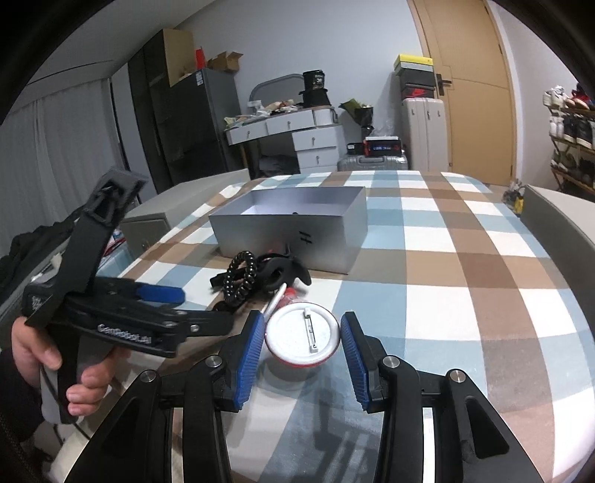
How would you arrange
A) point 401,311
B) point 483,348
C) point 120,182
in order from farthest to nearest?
point 401,311, point 483,348, point 120,182

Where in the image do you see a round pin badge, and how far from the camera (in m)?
(302, 336), 0.118 m

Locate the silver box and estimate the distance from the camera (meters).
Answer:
(290, 230), 0.231 meters

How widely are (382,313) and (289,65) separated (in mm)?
2343

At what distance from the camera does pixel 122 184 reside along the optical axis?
9.9 centimetres

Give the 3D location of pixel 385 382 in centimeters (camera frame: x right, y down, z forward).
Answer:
(2.9, 4.4, 6.8)

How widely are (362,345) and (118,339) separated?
0.13 meters

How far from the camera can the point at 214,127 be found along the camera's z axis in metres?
1.70

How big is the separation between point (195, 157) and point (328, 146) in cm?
133.1

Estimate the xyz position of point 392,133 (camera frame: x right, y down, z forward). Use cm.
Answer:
(68.9, -97.1, 149.5)

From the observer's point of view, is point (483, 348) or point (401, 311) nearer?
point (483, 348)

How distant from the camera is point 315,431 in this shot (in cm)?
10.7

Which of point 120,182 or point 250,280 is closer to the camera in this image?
point 120,182

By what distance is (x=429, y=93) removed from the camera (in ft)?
3.74

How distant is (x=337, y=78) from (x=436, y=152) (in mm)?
1108

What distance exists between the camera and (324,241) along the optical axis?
0.22m

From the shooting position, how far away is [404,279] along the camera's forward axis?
20.7 cm

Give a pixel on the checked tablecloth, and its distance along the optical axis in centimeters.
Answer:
(446, 297), 17.4 centimeters

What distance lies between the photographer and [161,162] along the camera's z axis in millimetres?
2169

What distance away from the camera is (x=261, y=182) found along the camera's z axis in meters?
0.65
